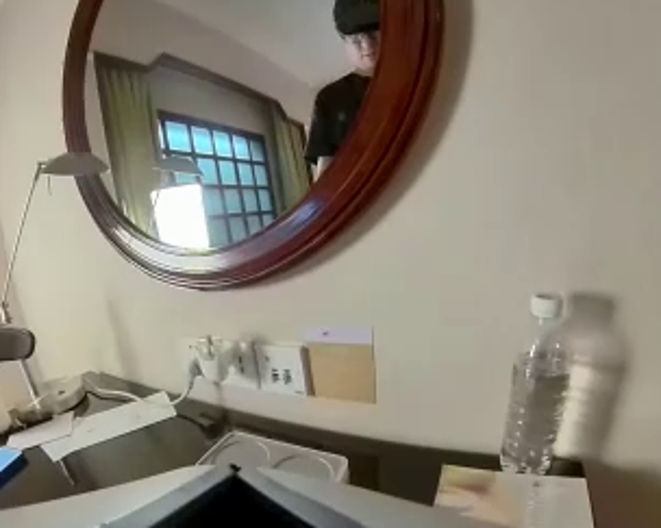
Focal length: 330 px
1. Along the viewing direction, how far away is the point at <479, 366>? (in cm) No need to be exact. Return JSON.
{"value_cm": 40}
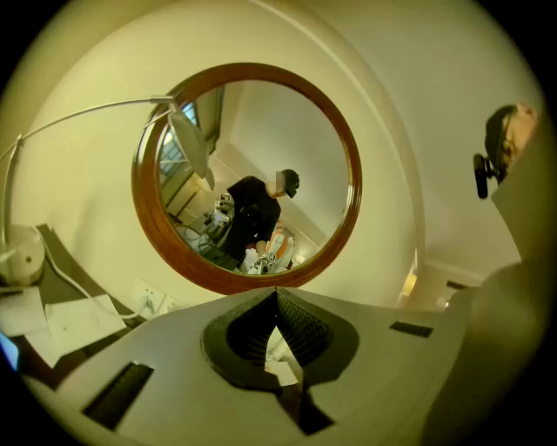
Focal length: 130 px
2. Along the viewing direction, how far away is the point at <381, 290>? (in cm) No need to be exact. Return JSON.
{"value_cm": 86}
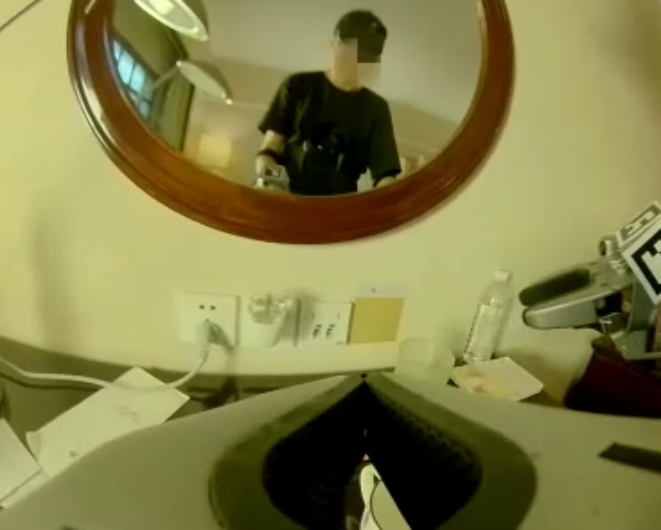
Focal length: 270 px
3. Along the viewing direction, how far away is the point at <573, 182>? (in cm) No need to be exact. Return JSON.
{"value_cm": 55}
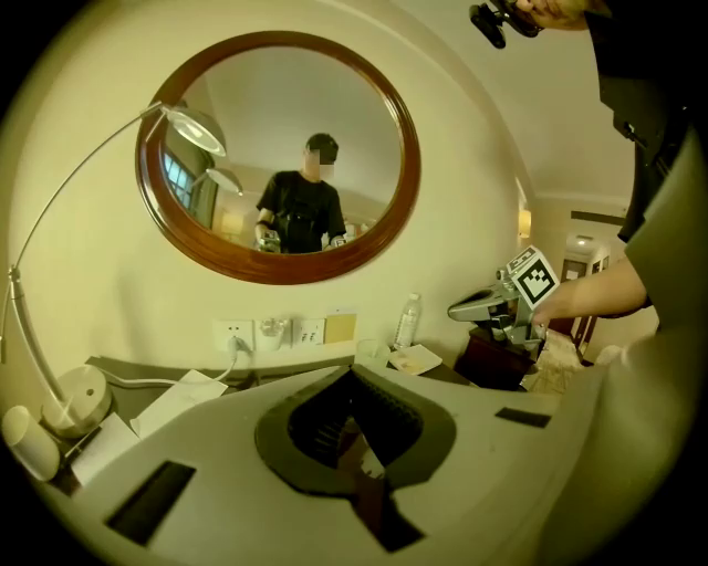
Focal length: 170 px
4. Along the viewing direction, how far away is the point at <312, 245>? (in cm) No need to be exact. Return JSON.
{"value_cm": 40}
